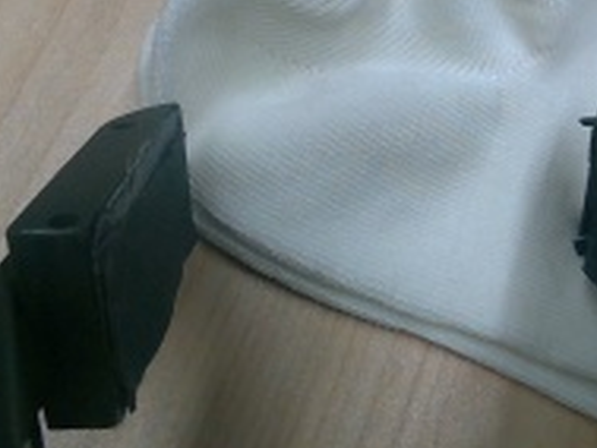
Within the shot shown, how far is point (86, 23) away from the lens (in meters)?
0.124

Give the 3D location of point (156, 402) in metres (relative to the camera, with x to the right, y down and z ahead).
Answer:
(-0.020, 0.025, 0.099)

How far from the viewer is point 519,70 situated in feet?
0.331

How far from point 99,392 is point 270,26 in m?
0.055

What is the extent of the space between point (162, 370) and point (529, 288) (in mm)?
53

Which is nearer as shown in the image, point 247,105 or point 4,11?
point 247,105

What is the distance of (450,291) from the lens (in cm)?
10.1

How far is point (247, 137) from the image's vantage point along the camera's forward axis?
0.096 meters

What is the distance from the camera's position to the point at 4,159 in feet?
0.376

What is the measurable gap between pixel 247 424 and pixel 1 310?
0.043m

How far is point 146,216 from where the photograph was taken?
78 mm

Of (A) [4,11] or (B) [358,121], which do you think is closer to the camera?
(B) [358,121]

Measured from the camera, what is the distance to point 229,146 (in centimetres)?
9.5

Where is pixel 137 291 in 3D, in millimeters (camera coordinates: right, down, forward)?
(-17, 7, 76)

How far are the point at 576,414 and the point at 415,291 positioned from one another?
2.8 cm

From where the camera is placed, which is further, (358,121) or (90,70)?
(90,70)

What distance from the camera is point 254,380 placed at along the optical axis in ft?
0.327

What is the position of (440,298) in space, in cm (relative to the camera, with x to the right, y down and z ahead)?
(2.1, 1.1, 10.0)

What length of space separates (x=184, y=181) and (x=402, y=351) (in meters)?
0.040

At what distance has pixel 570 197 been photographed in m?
0.094

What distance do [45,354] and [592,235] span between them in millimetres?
68
